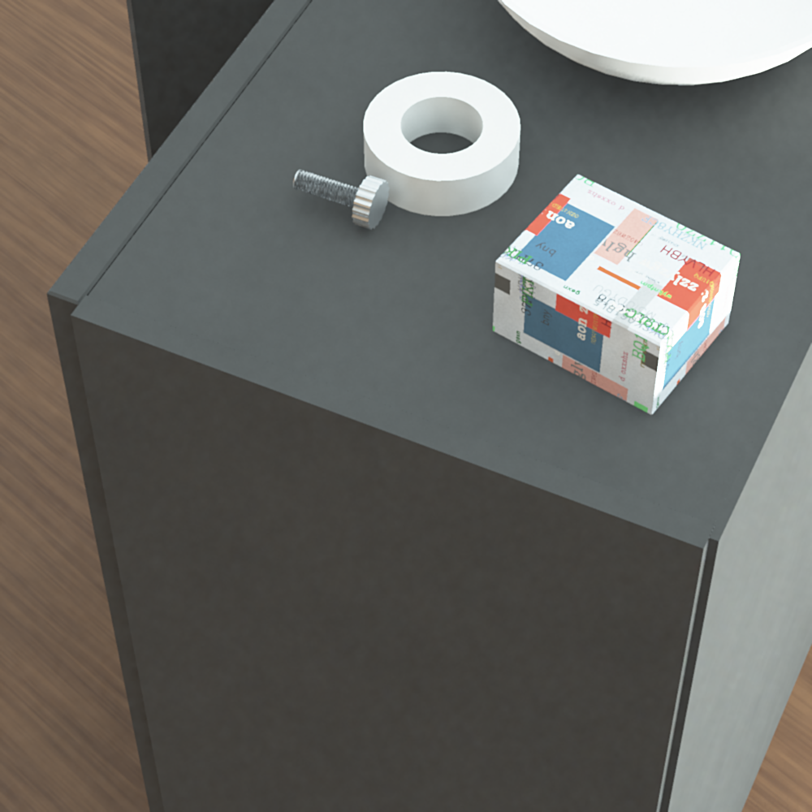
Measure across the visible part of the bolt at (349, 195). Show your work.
Real size: about 3.7 cm
Edge pixels: (294, 177), (385, 207)
Size in the image = sqrt((385 - 294)^2 + (207 - 177)^2) = 96 px
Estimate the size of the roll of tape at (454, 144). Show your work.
Real size: about 5.9 cm
Edge pixels: (364, 144), (519, 144)
Size in the image = 519 - 364 = 155 px
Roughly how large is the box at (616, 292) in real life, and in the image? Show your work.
Real size: about 8.0 cm
Edge pixels: (516, 239), (711, 342)
Size in the image = sqrt((711 - 516)^2 + (342 - 239)^2) = 221 px
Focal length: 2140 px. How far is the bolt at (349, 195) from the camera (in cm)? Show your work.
Distance = focal length * real size / size in the image = 2140 * 3.7 / 96 = 82.5 cm
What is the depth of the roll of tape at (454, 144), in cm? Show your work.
Distance = focal length * real size / size in the image = 2140 * 5.9 / 155 = 81.5 cm
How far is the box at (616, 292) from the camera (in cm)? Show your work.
Distance = focal length * real size / size in the image = 2140 * 8.0 / 221 = 77.5 cm
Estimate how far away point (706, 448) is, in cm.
74.6
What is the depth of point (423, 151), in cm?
81.3
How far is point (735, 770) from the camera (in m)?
1.114
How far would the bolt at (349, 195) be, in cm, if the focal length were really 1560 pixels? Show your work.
Distance = focal length * real size / size in the image = 1560 * 3.7 / 96 = 60.1 cm
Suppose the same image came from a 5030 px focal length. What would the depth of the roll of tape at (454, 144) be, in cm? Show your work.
Distance = focal length * real size / size in the image = 5030 * 5.9 / 155 = 191.5 cm
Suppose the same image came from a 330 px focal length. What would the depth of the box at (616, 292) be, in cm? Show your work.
Distance = focal length * real size / size in the image = 330 * 8.0 / 221 = 11.9 cm
